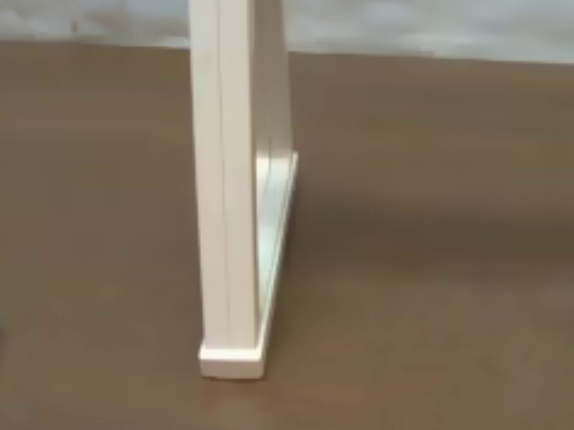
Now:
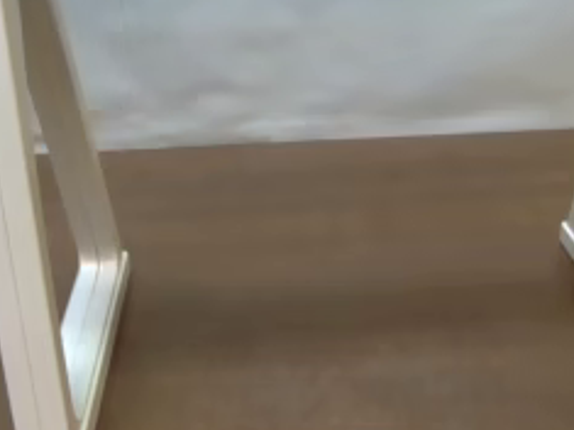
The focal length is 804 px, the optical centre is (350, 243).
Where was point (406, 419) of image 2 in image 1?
out of view
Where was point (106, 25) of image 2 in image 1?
out of view
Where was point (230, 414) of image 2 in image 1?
[406, 327]
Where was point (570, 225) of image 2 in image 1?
out of view
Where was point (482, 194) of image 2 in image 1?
out of view
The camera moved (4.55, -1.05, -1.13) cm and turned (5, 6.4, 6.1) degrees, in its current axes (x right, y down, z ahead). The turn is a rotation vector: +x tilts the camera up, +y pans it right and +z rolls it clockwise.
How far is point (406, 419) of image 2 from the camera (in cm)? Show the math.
In image 1: out of view, so can't triangulate
Depth ≈ 36.1 cm
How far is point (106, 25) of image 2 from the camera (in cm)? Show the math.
In image 1: out of view, so can't triangulate
Depth ≈ 58.3 cm
